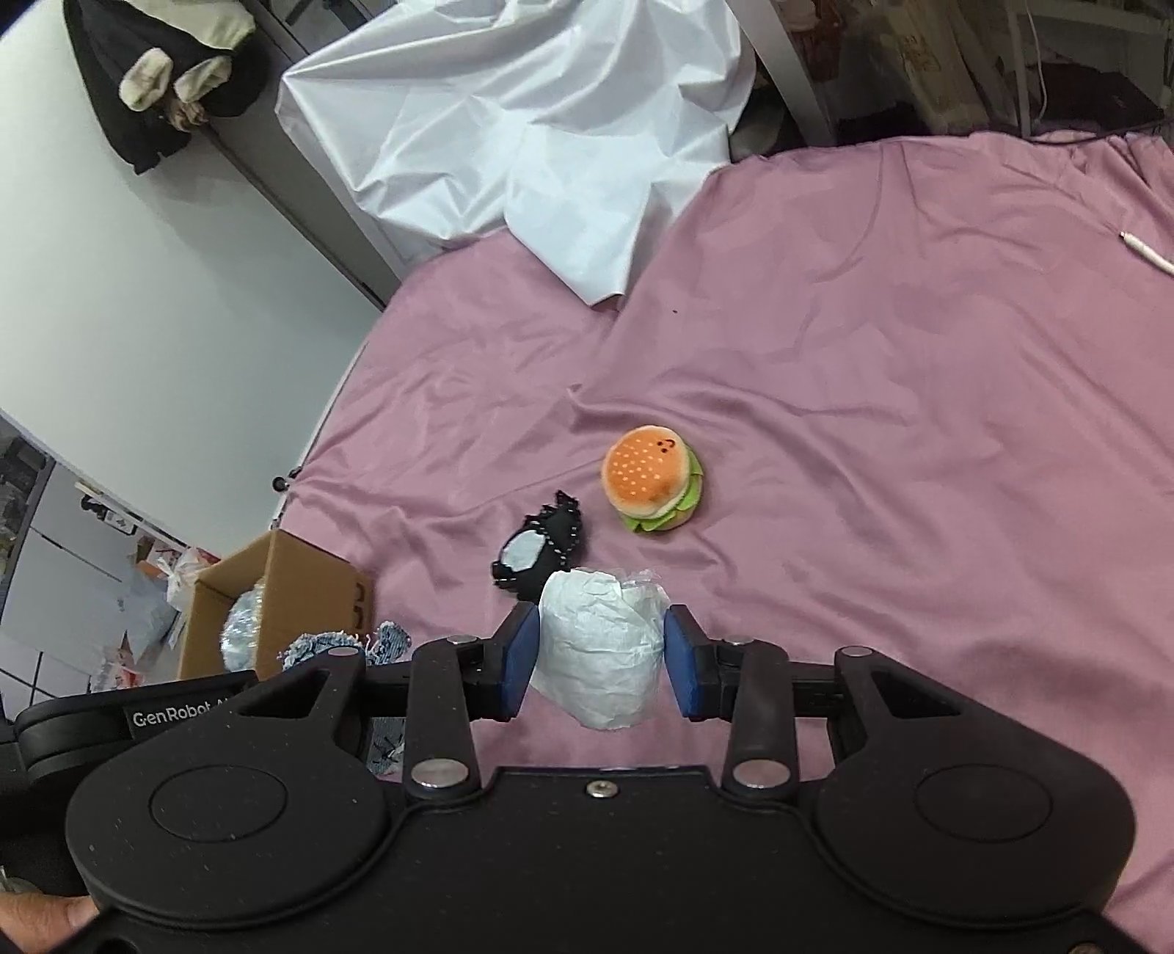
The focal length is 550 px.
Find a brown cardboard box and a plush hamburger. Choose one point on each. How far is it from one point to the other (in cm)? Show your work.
Brown cardboard box: at (315, 591), depth: about 32.6 cm
Plush hamburger: at (650, 468), depth: about 26.8 cm
Gap in the image plane: about 22.8 cm
Depth gap = 32.6 - 26.8 = 5.8 cm
Straight-line distance = sqrt(gap in the image plane^2 + depth gap^2) = sqrt(22.8^2 + 5.8^2) = 23.5 cm
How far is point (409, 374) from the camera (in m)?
0.491
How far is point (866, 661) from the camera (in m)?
0.084
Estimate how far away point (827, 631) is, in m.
0.203
